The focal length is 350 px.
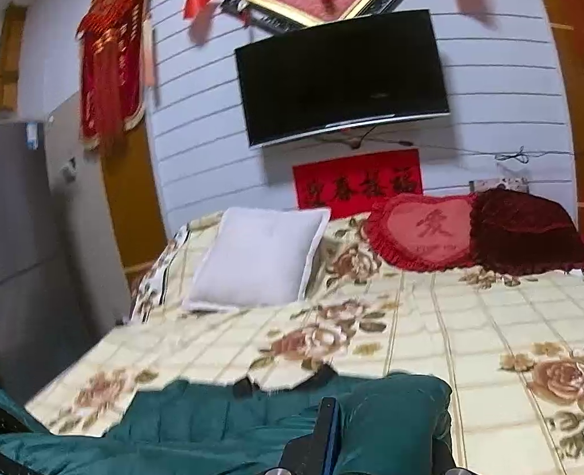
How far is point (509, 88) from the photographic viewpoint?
1.091 meters

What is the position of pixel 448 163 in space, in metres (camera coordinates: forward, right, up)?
(1.217, 0.562, 0.299)

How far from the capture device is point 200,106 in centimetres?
144.3

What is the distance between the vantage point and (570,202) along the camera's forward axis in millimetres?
1069

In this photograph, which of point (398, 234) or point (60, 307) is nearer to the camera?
point (398, 234)

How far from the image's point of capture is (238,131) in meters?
1.420

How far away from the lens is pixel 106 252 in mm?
1707

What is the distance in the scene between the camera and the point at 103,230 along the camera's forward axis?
1.689m

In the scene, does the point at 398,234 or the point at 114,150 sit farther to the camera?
the point at 114,150

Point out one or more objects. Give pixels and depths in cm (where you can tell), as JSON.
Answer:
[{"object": "dark red cushion", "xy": [522, 239], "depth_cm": 101.8}, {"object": "grey fridge", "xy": [7, 233]}, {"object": "television", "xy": [345, 76], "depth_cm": 115.4}, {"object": "red heart cushion", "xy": [425, 233], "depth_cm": 114.8}, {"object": "white pillow", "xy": [259, 262], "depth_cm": 107.3}]

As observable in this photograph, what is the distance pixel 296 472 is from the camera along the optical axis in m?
0.074

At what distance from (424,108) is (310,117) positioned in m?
0.388

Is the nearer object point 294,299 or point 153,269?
point 294,299

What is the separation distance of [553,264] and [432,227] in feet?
1.413

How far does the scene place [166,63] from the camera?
1.444 meters

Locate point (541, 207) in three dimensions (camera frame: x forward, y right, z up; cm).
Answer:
(107.2, 89.2, 15.8)

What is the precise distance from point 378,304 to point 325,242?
489mm

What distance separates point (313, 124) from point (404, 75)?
358 mm
